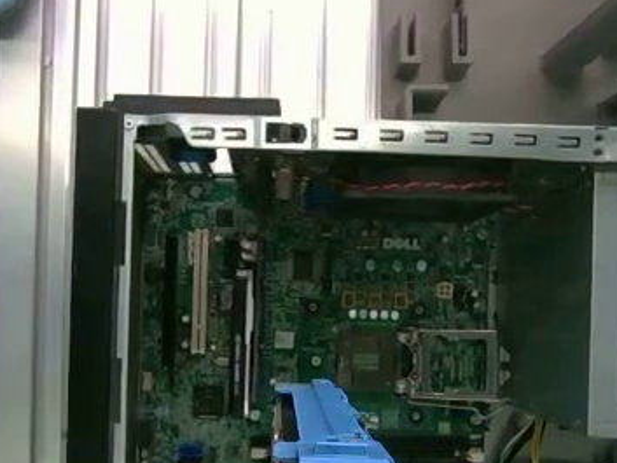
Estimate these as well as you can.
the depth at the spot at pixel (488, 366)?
46.8 centimetres.
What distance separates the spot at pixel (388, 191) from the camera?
35.2 centimetres.
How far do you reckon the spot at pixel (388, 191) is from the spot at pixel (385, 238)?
14.5 centimetres.
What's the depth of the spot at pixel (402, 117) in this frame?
49.1 centimetres.
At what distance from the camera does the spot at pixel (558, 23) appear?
52.9 centimetres.
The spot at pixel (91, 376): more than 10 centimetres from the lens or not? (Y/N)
Y.
